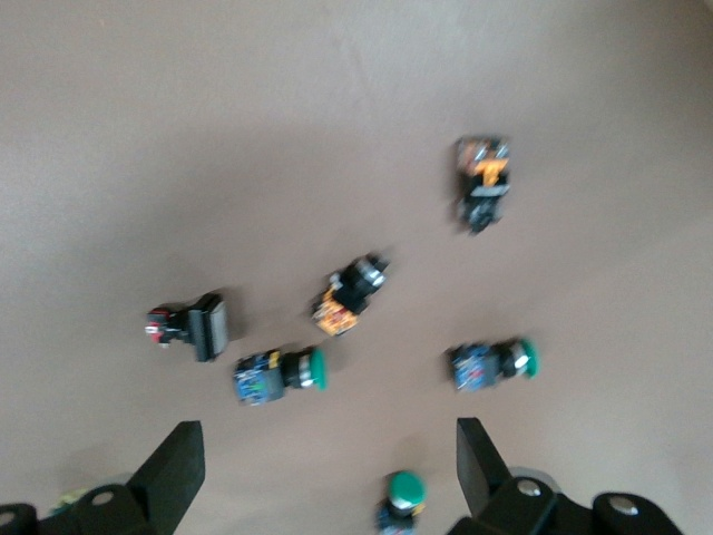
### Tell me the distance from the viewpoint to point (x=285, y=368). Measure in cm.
About 38.4 cm.

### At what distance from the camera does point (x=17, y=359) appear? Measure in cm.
I'd estimate 37.3 cm.

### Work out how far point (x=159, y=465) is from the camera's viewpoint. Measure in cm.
I'd say 11.9 cm.

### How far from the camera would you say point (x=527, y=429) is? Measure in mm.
Depth: 470 mm.

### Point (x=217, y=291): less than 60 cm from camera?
yes

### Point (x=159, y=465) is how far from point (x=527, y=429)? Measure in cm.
Straight line: 44.2 cm.

